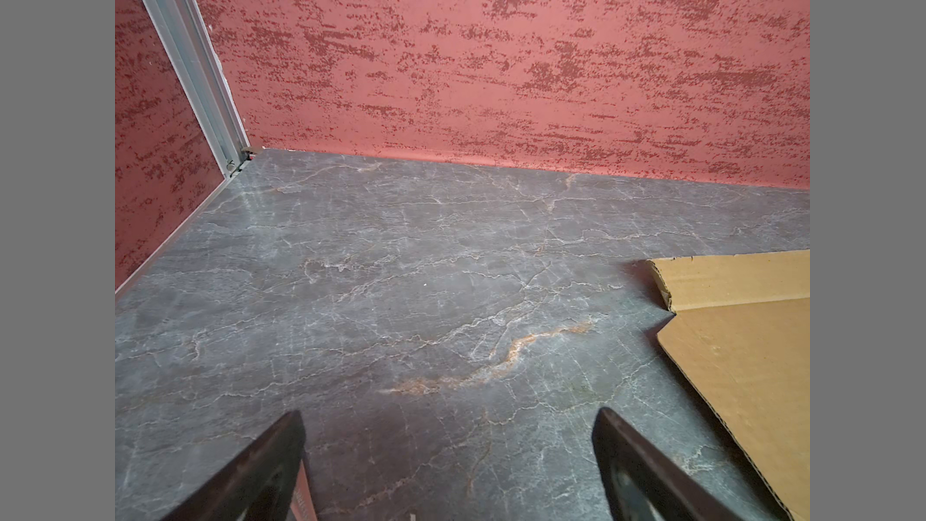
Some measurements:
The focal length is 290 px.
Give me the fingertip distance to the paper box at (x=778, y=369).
28.7 centimeters
